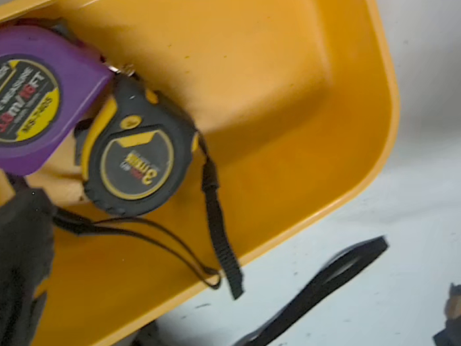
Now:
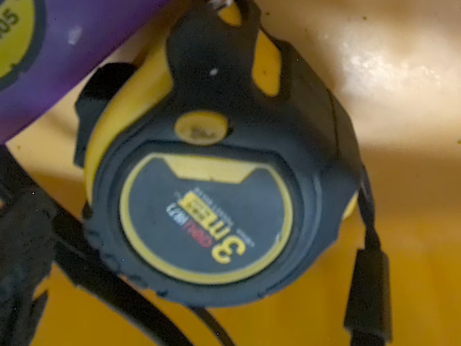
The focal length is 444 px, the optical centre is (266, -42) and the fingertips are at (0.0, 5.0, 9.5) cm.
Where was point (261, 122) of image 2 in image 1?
[153, 113]
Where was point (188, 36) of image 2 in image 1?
[120, 87]
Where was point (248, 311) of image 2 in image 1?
[163, 211]
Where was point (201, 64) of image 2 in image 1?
[127, 95]
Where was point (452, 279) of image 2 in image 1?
[250, 178]
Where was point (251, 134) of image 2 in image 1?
[150, 118]
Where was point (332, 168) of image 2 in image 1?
[184, 125]
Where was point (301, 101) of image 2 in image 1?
[167, 105]
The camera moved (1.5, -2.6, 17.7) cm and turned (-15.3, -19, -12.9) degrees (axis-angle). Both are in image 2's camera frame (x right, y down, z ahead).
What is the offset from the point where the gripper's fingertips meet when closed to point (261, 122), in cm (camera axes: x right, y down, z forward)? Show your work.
In image 1: (153, 113)
Lens distortion: small, but non-square pixels can throw off triangulation
Depth ≈ 9.2 cm
Right of the camera ≈ -0.1 cm
Down from the camera ≈ 3.2 cm
From the fingertips = (right, down, depth) - fingertips = (-0.1, 3.2, 9.2) - (0.0, 5.0, 9.5) = (-0.1, -1.8, -0.3) cm
Between the fingers? no
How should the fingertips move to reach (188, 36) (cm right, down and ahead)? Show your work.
In image 1: (120, 87)
Lens distortion: small, but non-square pixels can throw off triangulation
Depth ≈ 9.3 cm
Right of the camera = (x - centre x) × depth / focal length = (188 - 266) × 9.3 / 444 = -1.6 cm
Down from the camera = (y - centre y) × depth / focal length = (36 - (-42)) × 9.3 / 444 = 1.6 cm
From the fingertips = (right, down, depth) - fingertips = (-1.6, 1.6, 9.3) - (0.0, 5.0, 9.5) = (-1.6, -3.4, -0.2) cm
Between the fingers? no
